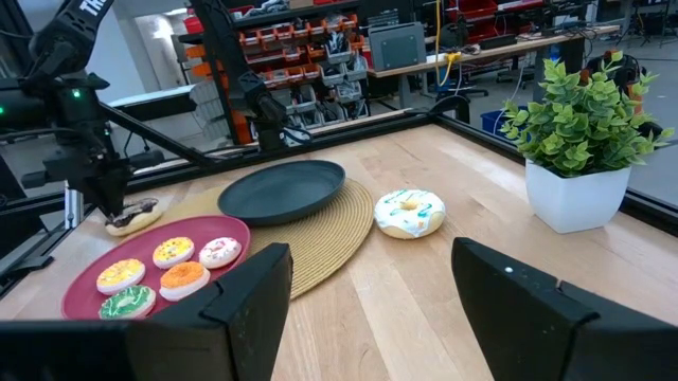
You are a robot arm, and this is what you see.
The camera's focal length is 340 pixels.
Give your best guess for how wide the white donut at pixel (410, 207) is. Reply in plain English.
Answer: The breadth of the white donut at pixel (410, 207) is about 7.8 centimeters.
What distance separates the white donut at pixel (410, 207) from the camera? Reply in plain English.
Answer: Measured from the camera, the white donut at pixel (410, 207) is 39.7 centimeters away.
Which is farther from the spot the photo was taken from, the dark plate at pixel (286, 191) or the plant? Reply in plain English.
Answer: Of the dark plate at pixel (286, 191) and the plant, the one farther from the camera is the dark plate.
